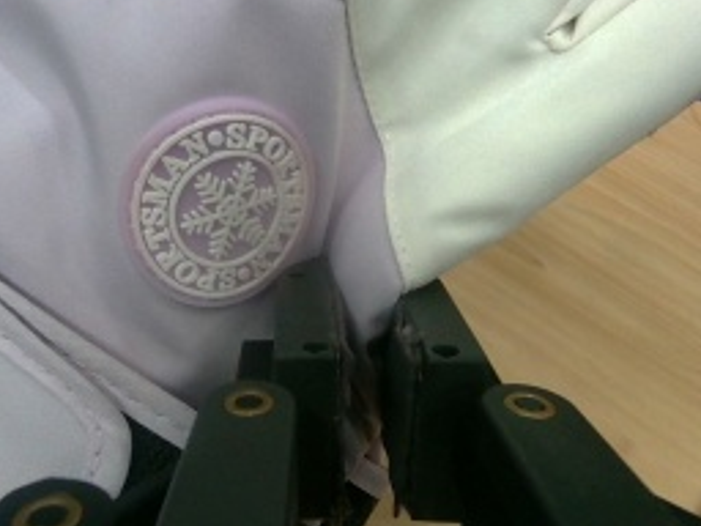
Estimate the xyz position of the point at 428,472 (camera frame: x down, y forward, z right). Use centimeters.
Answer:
(2.8, 7.8, 1.0)

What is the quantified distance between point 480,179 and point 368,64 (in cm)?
2.4

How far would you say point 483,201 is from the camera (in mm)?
92

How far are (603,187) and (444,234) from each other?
288mm

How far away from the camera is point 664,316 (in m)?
0.303

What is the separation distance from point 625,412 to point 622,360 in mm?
26

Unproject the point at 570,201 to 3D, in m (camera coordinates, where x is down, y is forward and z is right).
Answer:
(-0.033, 0.339, 0.119)

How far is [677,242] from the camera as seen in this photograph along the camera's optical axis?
0.333 meters

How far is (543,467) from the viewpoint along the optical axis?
6.0cm

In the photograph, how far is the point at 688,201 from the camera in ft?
1.155

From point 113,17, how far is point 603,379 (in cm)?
26.1

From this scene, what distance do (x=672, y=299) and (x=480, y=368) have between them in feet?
0.897

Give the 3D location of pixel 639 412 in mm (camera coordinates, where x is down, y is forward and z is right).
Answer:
(66, 271, 126)

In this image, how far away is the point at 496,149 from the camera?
9.3 centimetres

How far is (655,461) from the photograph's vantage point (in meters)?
0.259

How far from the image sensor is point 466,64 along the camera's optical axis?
0.093 m

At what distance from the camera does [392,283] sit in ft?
0.300

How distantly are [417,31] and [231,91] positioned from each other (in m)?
0.030
